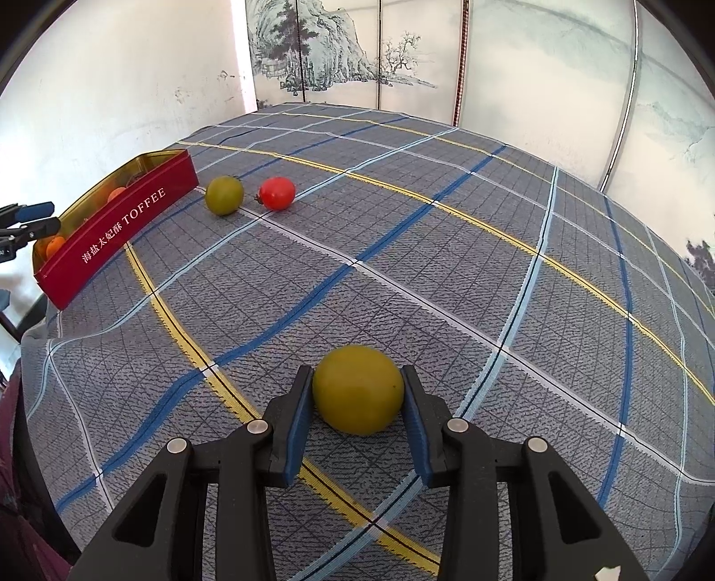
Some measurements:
**Question:** Give me the depth of the red tomato at (x=277, y=192). Measure in meters. Roughly is fine.
**Answer:** That's 0.21 m.

**Question:** Give me the depth of the yellow-green tomato at (x=357, y=394). Measure in meters. Roughly is fine.
**Answer:** That's 0.09 m.

**Question:** Give me the depth of the spot at pixel (x=340, y=534). Measure in meters. Roughly is fine.
**Answer:** That's 0.08 m.

**Question:** Give me the depth of the grey plaid tablecloth at (x=447, y=277). Measure in meters. Roughly is fine.
**Answer:** That's 0.17 m.

**Question:** Give me the depth of the gold-lined red toffee tin at (x=133, y=209). Measure in meters. Roughly is fine.
**Answer:** That's 0.21 m.

**Question:** Give me the depth of the green tomato at (x=224, y=195). Measure in meters. Roughly is fine.
**Answer:** That's 0.21 m.

**Question:** Need depth of the spot at pixel (x=349, y=85) from the camera. Measure in meters. Roughly is fine.
**Answer:** Somewhere near 1.04 m.

